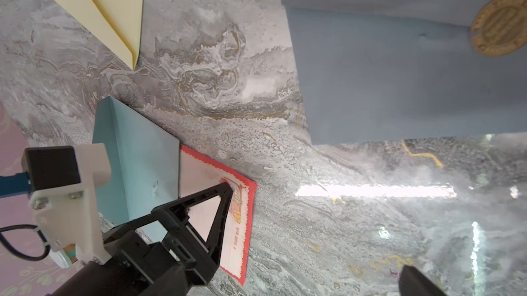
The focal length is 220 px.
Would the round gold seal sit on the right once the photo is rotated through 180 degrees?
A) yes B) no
B

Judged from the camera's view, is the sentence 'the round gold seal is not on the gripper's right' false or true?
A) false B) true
A

